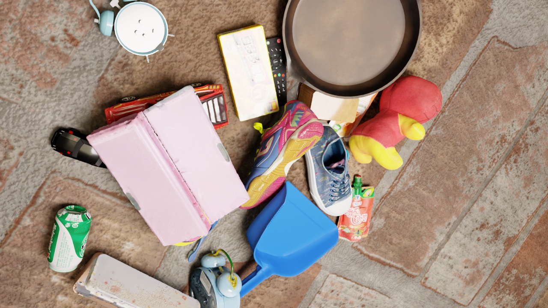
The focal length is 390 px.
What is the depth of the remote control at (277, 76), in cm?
70.8
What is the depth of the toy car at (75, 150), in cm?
60.5
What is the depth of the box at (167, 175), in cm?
62.0
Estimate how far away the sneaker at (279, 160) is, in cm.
72.5
